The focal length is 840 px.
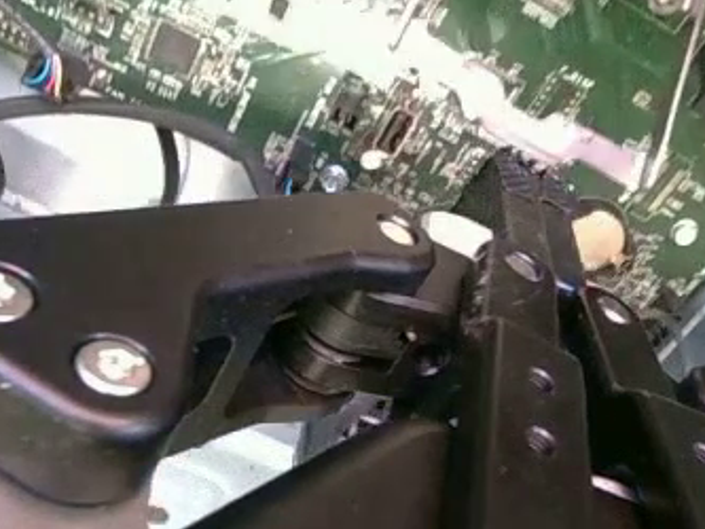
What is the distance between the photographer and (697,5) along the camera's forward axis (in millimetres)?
195

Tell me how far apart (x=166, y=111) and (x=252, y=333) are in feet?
0.454

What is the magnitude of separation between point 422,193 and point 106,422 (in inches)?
6.91

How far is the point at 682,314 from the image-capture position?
0.803 feet

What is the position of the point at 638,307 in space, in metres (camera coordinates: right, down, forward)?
(0.087, 0.013, 0.248)

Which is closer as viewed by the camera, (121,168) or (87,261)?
(87,261)

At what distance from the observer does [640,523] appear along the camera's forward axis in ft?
0.282

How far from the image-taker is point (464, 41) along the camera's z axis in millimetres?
210

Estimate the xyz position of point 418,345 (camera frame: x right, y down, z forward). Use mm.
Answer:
(9, 11, 113)

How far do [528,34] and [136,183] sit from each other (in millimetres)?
124

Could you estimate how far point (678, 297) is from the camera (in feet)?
0.802

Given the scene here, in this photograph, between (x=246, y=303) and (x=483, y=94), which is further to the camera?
(x=483, y=94)

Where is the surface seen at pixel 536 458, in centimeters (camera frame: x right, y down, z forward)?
(1.7, 1.8, 7.8)

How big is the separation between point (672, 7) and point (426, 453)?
157mm

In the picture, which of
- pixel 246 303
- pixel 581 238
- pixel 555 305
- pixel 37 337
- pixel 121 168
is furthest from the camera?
pixel 121 168

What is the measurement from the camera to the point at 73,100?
0.223 m

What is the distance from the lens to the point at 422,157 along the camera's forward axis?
230mm

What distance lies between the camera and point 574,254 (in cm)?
13.8

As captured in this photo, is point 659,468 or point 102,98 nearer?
point 659,468

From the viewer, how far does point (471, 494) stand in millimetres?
72

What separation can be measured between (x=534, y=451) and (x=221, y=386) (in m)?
0.037

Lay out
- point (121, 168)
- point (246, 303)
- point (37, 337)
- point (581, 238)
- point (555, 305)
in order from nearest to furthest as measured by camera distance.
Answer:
1. point (37, 337)
2. point (246, 303)
3. point (555, 305)
4. point (581, 238)
5. point (121, 168)

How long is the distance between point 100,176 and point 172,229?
17.7cm
